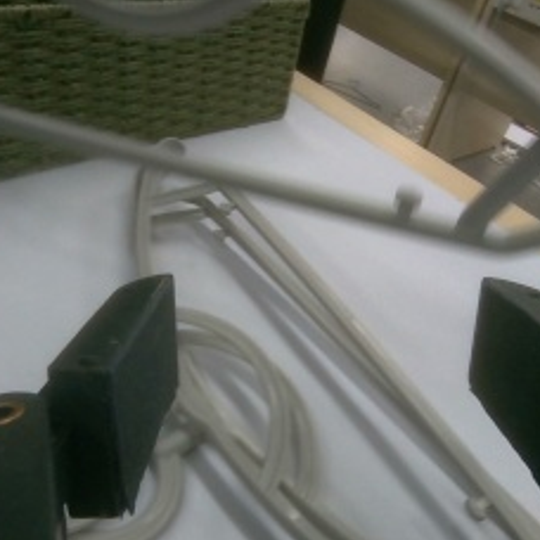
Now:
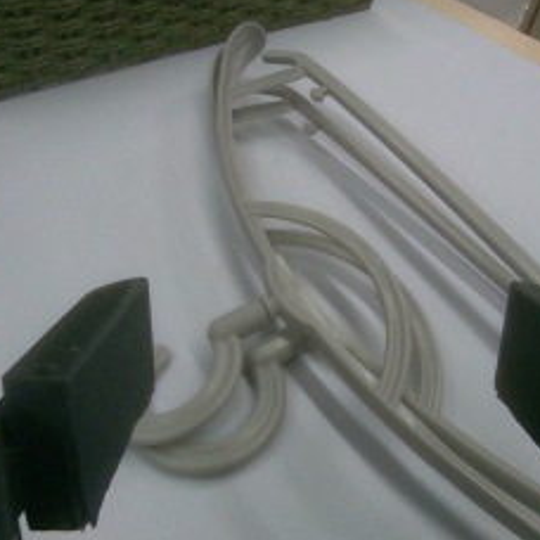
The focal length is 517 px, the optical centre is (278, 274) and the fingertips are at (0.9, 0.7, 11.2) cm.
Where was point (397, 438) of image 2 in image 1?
[275, 523]
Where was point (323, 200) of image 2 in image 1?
[223, 297]
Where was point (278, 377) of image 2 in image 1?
[177, 467]
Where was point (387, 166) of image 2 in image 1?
[284, 270]
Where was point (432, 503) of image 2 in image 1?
out of view
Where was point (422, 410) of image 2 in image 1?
[299, 497]
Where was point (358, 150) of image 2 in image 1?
[259, 255]
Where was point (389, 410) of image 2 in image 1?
[268, 497]
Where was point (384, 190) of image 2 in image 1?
[281, 291]
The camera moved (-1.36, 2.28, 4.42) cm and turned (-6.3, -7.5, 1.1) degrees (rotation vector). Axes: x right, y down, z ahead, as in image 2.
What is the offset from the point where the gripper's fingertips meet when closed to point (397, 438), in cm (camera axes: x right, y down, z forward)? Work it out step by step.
Match in image 1: (275, 523)
Lens distortion: small
Without the rotation = (275, 523) rotated by (6.3, 7.5, -1.1) degrees = (346, 457)
Parallax in x = 346 - 397 = -51 px
Pixels from centre = 346 - 278 = 68 px
Depth = (focal length · move right - pixels from centre · move ahead) / parallax = (517 · (-1.36) - 68 · 4.42) / (-51) = (-703.12 - 300.56) / (-51) = -1003.68 / (-51) = 19.7 cm
Right of the camera = (x - centre x) · depth / focal length = (397 - 278) · 19.7 / 517 = 4.5 cm
Down from the camera = (y - centre y) · depth / focal length = (438 - 274) · 19.7 / 517 = 6.2 cm
From the fingertips = (right, down, depth) - fingertips = (4.5, 6.2, 19.7) - (0.9, 0.7, 11.2) = (3.6, 5.5, 8.5) cm
Would the fingertips close on that exact spot? no
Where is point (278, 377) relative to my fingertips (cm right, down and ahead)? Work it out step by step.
Match in image 1: (177, 467)
Lens distortion: small
Without the rotation = (177, 467) rotated by (6.3, 7.5, -1.1) degrees = (251, 403)
Parallax in x = 251 - 278 = -27 px
Pixels from centre = 251 - 278 = -27 px
Depth = (focal length · move right - pixels from centre · move ahead) / parallax = (517 · (-1.36) - (-27) · 4.42) / (-27) = (-703.12 - (-119.34)) / (-27) = -583.78 / (-27) = 21.6 cm
Right of the camera = (x - centre x) · depth / focal length = (278 - 278) · 21.6 / 517 = 0.0 cm
Down from the camera = (y - centre y) · depth / focal length = (377 - 274) · 21.6 / 517 = 4.3 cm
From the fingertips = (right, down, depth) - fingertips = (0.0, 4.3, 21.6) - (0.9, 0.7, 11.2) = (-0.9, 3.6, 10.4) cm
Would the fingertips close on that exact spot? no
